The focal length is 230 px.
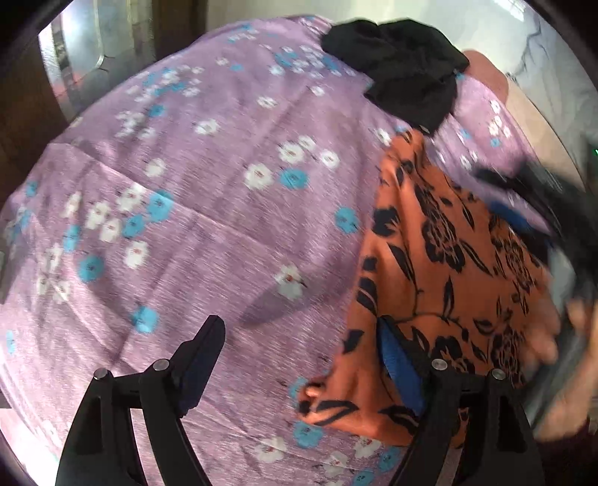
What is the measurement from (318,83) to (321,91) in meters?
0.03

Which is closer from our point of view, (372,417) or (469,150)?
(372,417)

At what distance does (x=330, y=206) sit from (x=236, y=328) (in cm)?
11.3

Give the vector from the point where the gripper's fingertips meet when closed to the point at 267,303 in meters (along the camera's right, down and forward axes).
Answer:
(-0.019, -0.006, 0.009)

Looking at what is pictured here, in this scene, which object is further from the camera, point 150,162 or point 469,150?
point 469,150

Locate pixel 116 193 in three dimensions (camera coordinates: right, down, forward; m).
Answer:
(-0.153, -0.054, 0.143)

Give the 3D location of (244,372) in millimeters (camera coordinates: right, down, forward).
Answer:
(-32, 68, 120)

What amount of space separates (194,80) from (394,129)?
0.28 meters

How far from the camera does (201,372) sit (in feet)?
0.25

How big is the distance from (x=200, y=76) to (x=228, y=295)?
30.6cm

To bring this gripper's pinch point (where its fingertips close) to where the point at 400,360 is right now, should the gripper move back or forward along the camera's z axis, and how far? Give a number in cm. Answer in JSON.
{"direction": "back", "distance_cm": 4.9}

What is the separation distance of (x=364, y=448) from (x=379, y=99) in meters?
0.39

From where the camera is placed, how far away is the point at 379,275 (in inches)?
5.13

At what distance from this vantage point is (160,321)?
0.12m

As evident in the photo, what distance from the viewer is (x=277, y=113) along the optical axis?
0.21 m

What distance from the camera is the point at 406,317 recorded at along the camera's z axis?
131 millimetres

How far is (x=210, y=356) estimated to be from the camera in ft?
0.29

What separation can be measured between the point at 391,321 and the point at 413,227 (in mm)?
79

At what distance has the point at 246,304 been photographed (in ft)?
0.45

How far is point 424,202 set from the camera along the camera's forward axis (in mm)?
166

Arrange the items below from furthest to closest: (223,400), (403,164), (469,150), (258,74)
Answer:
1. (469,150)
2. (258,74)
3. (403,164)
4. (223,400)

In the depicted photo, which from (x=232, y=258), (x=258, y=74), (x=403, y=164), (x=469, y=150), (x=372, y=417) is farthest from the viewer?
(x=469, y=150)

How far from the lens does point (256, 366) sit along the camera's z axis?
123mm

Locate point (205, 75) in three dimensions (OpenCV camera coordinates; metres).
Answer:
(-0.131, -0.255, 0.227)

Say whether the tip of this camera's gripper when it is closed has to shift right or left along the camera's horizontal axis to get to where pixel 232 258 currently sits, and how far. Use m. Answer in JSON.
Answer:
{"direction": "left", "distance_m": 0.043}

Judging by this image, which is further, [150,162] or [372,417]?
[150,162]

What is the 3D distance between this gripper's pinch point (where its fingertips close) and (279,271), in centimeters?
3.4
